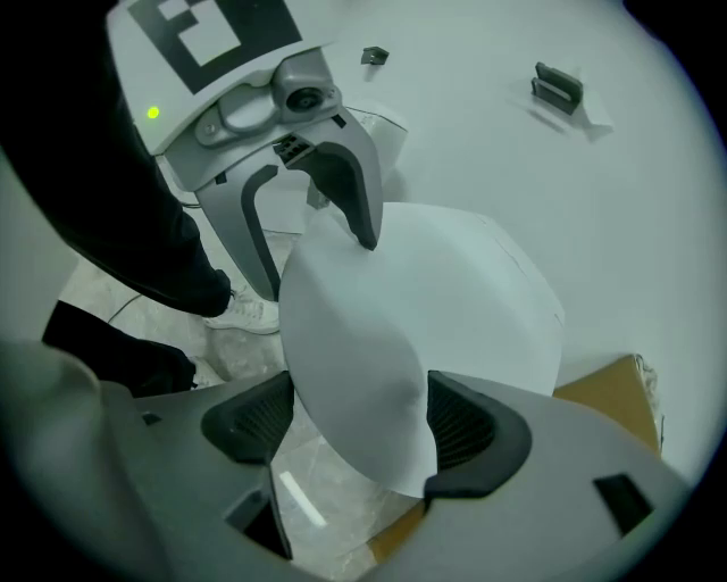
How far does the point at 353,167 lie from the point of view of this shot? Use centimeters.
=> 12.0 centimeters
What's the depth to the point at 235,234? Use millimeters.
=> 101 millimeters
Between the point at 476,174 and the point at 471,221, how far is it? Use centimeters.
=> 40.2 centimeters
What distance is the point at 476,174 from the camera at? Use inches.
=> 21.3 inches
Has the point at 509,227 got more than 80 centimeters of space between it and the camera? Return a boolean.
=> false
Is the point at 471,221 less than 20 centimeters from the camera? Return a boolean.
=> false
